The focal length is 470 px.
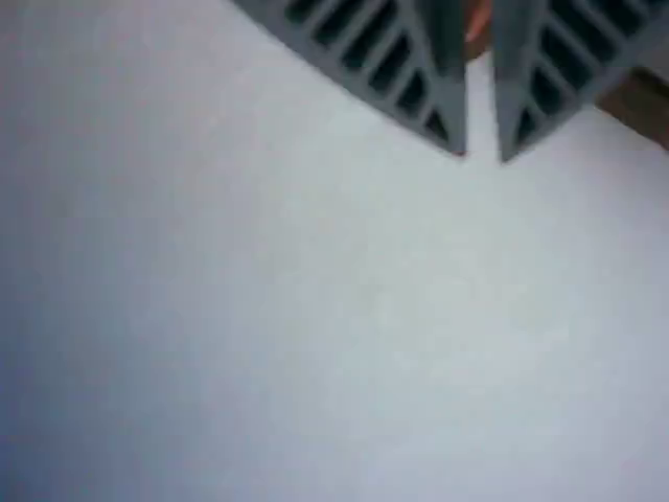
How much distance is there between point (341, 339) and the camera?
7.88 inches

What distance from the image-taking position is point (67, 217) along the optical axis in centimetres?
26.3

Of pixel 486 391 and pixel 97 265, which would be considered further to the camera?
pixel 97 265

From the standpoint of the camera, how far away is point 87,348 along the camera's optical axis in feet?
0.72

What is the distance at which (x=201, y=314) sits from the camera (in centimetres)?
22.0

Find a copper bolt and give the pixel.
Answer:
(478, 23)

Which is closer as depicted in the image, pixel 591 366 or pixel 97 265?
pixel 591 366

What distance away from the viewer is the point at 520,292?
19.7cm

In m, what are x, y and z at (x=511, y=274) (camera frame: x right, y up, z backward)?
(0.076, -0.010, -0.202)

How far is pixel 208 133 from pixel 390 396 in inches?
7.16

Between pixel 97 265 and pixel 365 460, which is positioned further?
pixel 97 265

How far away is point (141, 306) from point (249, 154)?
0.10 metres

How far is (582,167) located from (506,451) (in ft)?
0.45

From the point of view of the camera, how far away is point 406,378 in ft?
0.61

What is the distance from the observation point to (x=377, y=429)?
178 mm

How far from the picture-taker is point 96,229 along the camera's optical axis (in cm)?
25.8

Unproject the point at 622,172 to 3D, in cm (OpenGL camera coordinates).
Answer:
(13.2, 3.6, -21.7)

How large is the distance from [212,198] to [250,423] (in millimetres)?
123
